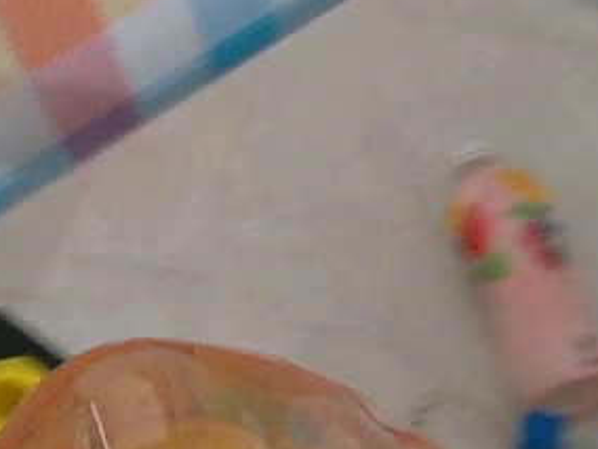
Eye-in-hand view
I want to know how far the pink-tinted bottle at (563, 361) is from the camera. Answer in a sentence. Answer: From the viewpoint of this photo, the pink-tinted bottle at (563, 361) is 47.2 cm away.
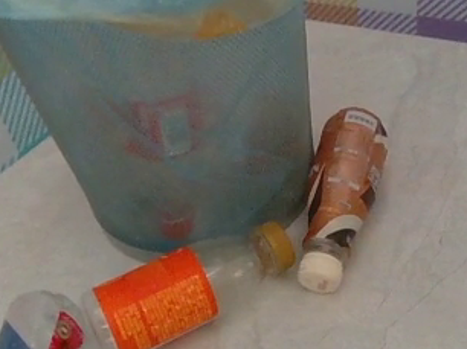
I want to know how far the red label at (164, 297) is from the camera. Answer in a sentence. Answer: From the viewpoint of this photo, the red label at (164, 297) is 41.1 cm away.
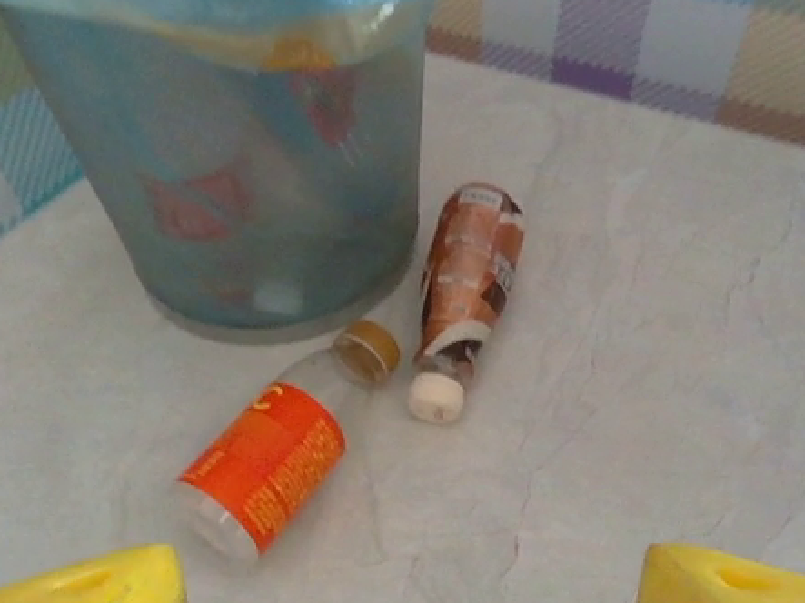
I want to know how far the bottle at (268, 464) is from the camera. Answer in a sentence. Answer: From the viewpoint of this photo, the bottle at (268, 464) is 35.9 cm away.
